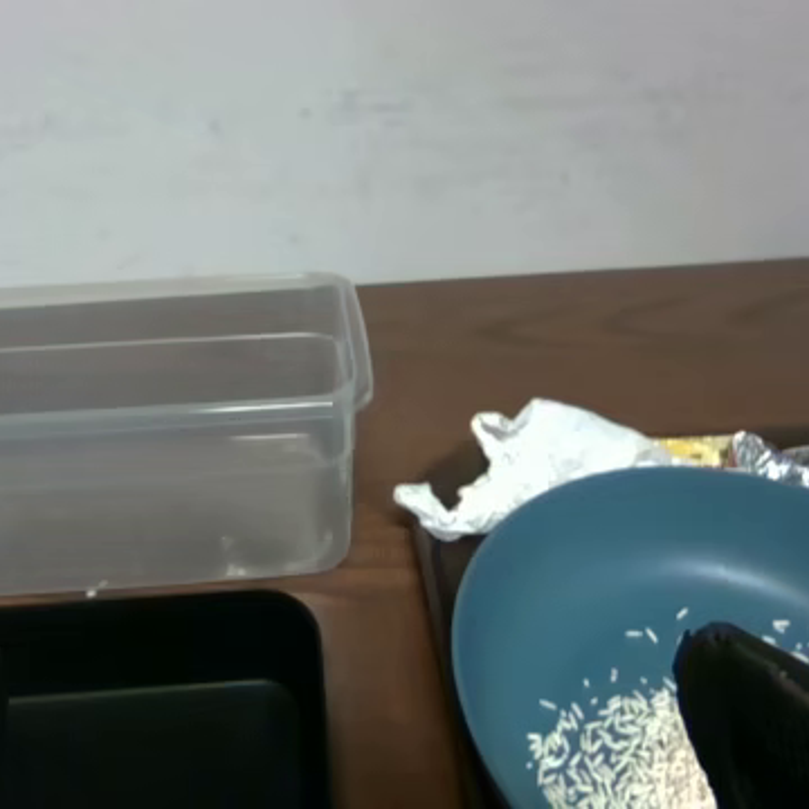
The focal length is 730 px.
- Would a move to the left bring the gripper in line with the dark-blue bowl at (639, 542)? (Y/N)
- N
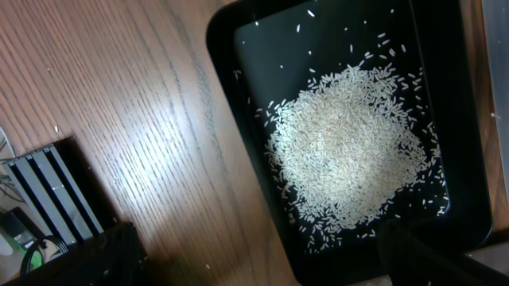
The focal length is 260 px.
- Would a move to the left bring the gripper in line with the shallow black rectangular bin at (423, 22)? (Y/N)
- N
